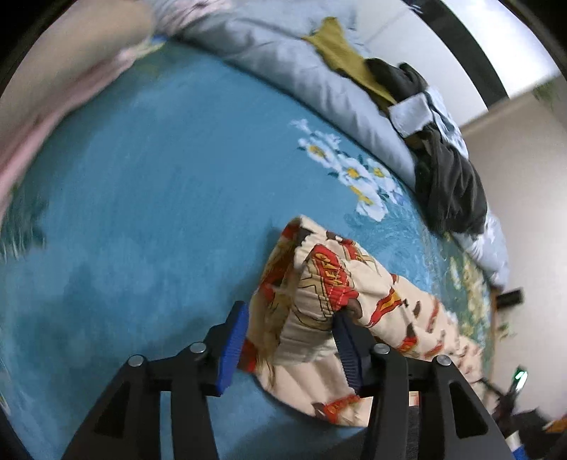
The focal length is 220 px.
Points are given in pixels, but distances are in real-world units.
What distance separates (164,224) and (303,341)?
0.129m

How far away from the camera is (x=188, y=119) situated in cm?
18.5

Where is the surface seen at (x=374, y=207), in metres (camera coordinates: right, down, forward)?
(0.129, -0.057, 0.297)

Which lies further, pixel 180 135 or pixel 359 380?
pixel 180 135

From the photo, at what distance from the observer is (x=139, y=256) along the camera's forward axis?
0.131 meters

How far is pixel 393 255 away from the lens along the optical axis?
0.286 meters

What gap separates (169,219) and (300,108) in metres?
0.266

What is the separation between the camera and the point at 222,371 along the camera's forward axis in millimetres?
65

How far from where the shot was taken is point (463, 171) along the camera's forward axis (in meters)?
0.325

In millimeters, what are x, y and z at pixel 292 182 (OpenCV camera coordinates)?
(7, -70, 231)

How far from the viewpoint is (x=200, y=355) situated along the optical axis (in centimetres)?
6.8

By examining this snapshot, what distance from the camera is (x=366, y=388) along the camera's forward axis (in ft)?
0.198

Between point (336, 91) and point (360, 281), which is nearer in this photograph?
point (360, 281)

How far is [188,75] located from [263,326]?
1.020 feet

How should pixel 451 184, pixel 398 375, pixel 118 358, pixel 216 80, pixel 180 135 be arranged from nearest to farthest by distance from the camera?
pixel 398 375 < pixel 118 358 < pixel 180 135 < pixel 216 80 < pixel 451 184

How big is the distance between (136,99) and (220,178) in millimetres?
149

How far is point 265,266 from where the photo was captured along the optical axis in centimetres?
17.9
